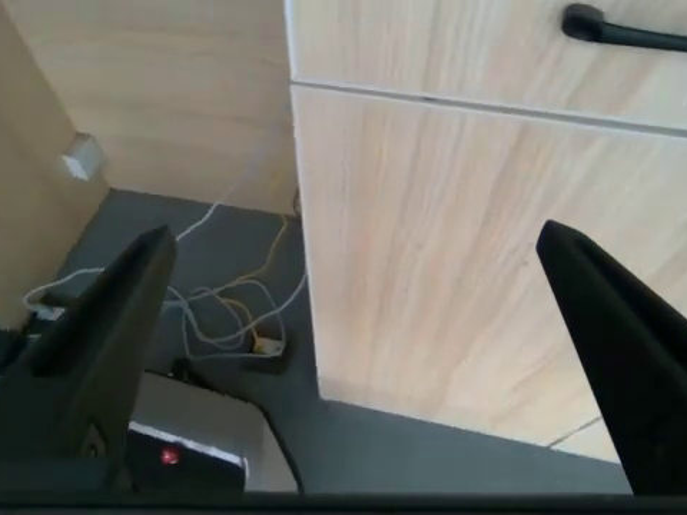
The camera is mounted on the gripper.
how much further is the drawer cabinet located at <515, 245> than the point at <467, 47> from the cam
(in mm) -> roughly 189 millimeters
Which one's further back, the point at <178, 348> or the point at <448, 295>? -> the point at <178, 348>
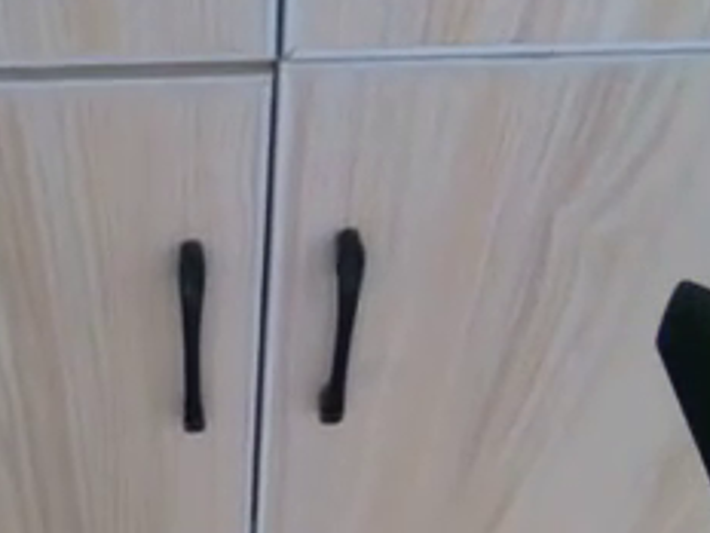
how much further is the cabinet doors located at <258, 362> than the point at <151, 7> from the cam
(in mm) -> roughly 167 millimeters
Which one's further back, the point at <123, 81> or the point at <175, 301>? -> the point at <175, 301>
